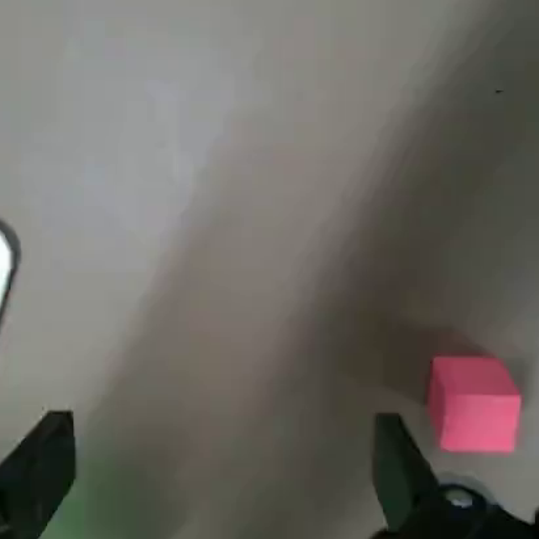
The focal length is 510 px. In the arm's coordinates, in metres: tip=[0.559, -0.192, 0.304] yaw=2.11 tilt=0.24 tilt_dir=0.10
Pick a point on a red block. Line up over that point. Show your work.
Red block: pixel (475, 399)
Where the gripper would land: (286, 196)
Error right in the image ≈ 0.164 m
Error up in the image ≈ -0.159 m
Image right, in the arm's axes = (cos(yaw), sin(yaw)) = (cos(2.11), sin(2.11)) = (-0.513, 0.858)
Image up, in the arm's axes = (-sin(yaw), cos(yaw)) = (-0.858, -0.513)
Move = error right · image right + error up · image up = 0.164 · (-0.513, 0.858) + (-0.159) · (-0.858, -0.513) = (0.052, 0.222) m
Goal = tip + move = (0.559, -0.192) + (0.052, 0.222) = (0.611, 0.030) m
Distance to move = √(0.052² + 0.222²) = 0.228 m
Lined up to begin with (within 0.02 m)? 0.228 ≥ 0.02, so no
